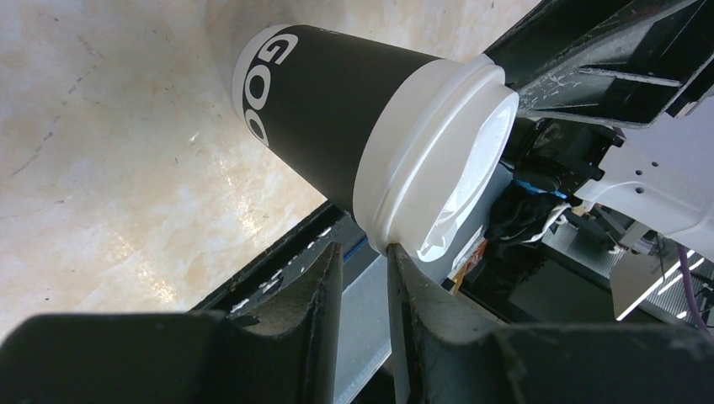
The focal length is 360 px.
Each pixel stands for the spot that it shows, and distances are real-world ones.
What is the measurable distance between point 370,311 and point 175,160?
0.42 meters

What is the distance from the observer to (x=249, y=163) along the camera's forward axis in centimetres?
21.6

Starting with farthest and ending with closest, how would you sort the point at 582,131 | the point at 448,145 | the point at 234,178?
the point at 582,131 → the point at 234,178 → the point at 448,145

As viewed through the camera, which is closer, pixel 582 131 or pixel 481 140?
pixel 481 140

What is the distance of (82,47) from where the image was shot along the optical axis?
0.416ft

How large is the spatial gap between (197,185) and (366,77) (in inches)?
4.57

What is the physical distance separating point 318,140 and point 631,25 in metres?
0.13

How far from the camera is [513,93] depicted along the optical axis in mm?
127

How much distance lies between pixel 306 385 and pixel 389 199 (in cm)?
6.2

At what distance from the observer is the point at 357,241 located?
386mm

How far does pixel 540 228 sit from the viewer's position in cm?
91.2

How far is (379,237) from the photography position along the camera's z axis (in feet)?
0.43

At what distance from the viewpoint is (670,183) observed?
373 mm

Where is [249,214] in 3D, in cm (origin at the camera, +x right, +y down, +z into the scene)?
(-7.5, 0.8, 23.9)

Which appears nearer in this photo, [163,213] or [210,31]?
[210,31]

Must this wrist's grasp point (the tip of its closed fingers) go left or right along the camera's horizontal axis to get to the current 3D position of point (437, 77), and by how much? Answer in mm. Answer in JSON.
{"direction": "right", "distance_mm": 25}

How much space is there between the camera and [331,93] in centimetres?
13.7

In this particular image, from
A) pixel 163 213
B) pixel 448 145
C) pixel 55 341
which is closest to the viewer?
pixel 55 341

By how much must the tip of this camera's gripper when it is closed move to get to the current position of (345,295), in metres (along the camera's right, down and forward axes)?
(-0.020, 0.090, 0.277)

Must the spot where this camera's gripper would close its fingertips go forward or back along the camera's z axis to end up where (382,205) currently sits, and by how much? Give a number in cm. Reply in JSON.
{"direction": "back", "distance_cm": 2.6}

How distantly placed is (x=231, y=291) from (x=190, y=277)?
0.155 feet

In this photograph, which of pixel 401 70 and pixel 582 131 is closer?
pixel 401 70

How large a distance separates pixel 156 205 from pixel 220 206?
0.04m

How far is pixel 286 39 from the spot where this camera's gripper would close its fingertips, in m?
0.10

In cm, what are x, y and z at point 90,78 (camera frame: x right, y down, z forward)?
(-10.1, -4.6, 13.3)

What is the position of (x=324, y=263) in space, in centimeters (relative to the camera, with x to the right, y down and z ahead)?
(-1.2, 2.0, 11.6)

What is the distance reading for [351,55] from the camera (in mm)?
143
